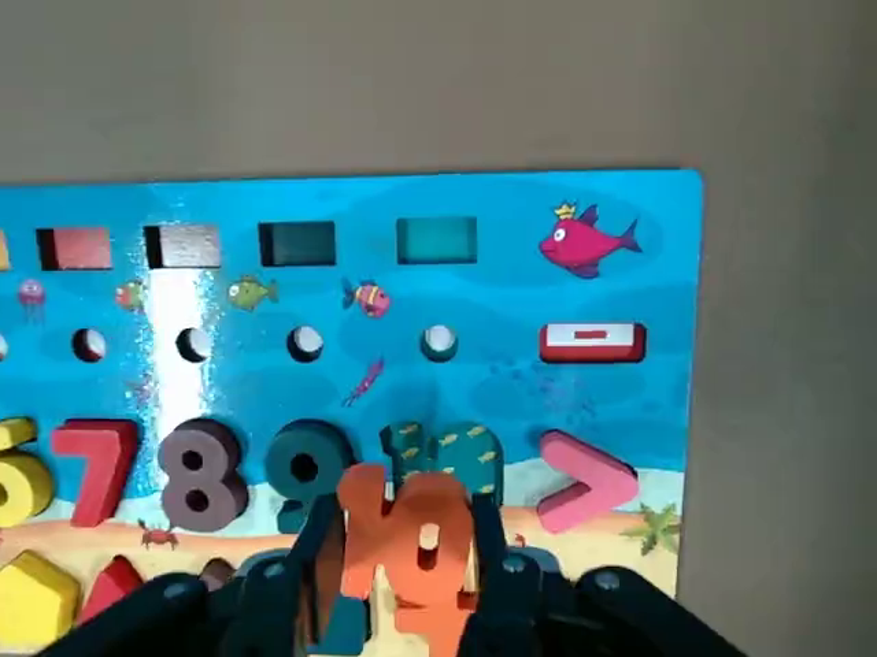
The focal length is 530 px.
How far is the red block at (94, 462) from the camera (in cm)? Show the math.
True size ≈ 3.9 cm
Edges: (94, 420), (94, 526)
Size in the image = 526 - 420 = 106 px
Depth = focal length · true size / size in the image = 530 · 3.9 / 106 = 19.5 cm
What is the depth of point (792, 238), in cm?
16.3
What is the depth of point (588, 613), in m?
0.099
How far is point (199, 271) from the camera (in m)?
0.175
